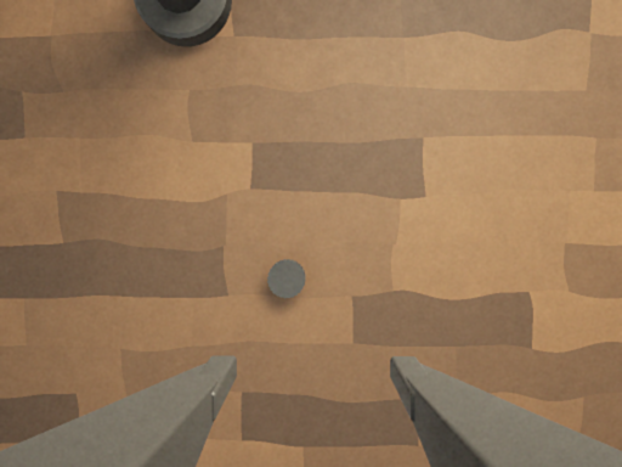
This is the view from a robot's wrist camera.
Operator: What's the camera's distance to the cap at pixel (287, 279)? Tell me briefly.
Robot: Depth: 34.5cm.
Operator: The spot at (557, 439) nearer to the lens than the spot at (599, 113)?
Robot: yep
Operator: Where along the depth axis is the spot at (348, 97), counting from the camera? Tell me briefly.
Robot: About 35.1cm.
